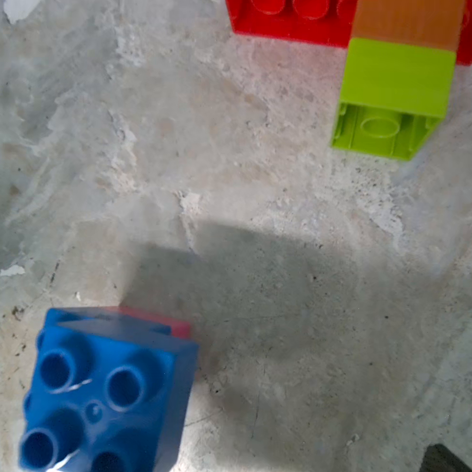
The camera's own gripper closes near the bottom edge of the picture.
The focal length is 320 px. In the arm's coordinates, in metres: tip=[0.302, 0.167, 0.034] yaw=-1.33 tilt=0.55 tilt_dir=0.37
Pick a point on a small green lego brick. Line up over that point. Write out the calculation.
Small green lego brick: pixel (395, 94)
Where the gripper would land: (273, 425)
Offset right in the image ≈ 0.039 m
Offset up in the image ≈ 0.105 m
Image right, in the arm's axes = (cos(yaw), sin(yaw)) = (cos(-1.33), sin(-1.33)) = (0.238, -0.971)
Image up, in the arm's axes = (-sin(yaw), cos(yaw)) = (0.971, 0.238)
Move = offset right * image right + offset up * image up = 0.039 * (0.238, -0.971) + 0.105 * (0.971, 0.238) = (0.111, -0.013) m
Goal = tip + move = (0.302, 0.167) + (0.111, -0.013) = (0.413, 0.154) m
Length of the move = sqrt(0.111^2 + (-0.013)^2) = 0.112 m
Lined up before moving (within 0.02 m)? 0.112 >= 0.02, so no
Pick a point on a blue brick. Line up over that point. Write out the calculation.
Blue brick: pixel (107, 397)
Where the gripper would land: (273, 425)
Offset right in the image ≈ -0.035 m
Offset up in the image ≈ 0.023 m
Image right, in the arm's axes = (cos(yaw), sin(yaw)) = (cos(-1.33), sin(-1.33)) = (0.238, -0.971)
Image up, in the arm's axes = (-sin(yaw), cos(yaw)) = (0.971, 0.238)
Move = offset right * image right + offset up * image up = -0.035 * (0.238, -0.971) + 0.023 * (0.971, 0.238) = (0.014, 0.039) m
Goal = tip + move = (0.302, 0.167) + (0.014, 0.039) = (0.316, 0.206) m
Length of the move = sqrt(0.014^2 + 0.039^2) = 0.041 m
Lined up before moving (within 0.02 m)? 0.041 >= 0.02, so no
